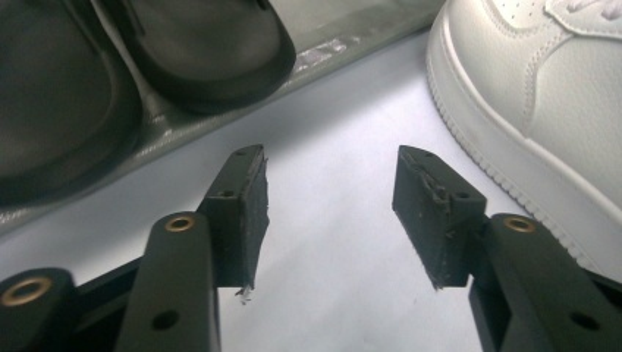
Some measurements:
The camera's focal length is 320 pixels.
distance camera point column 348, row 335
I need it in centimetres. A rough figure will do. Spell it out.
thirteen centimetres
Let me know the depth of point column 486, row 276. I need it in centimetres. A rough figure will do. Spell it out.
seven centimetres
depth from camera for point column 316, row 203
I need it in centimetres. A rough figure will do. Spell it out.
sixteen centimetres
Straight-line distance, point column 231, row 100 to point column 316, row 203 in centimetres? A rough figure will do. Spell it out.
seven centimetres
Can you tell how far point column 389, row 188 is from the camera in centimetres? A rough figure will do. Spell it out.
seventeen centimetres
From the viewpoint of this shot, is point column 556, row 255 under 3 centimetres away? True or false?
false
what is distance of point column 231, row 100 to the camera
I need it in centimetres. A rough figure will do. Spell it out.
sixteen centimetres
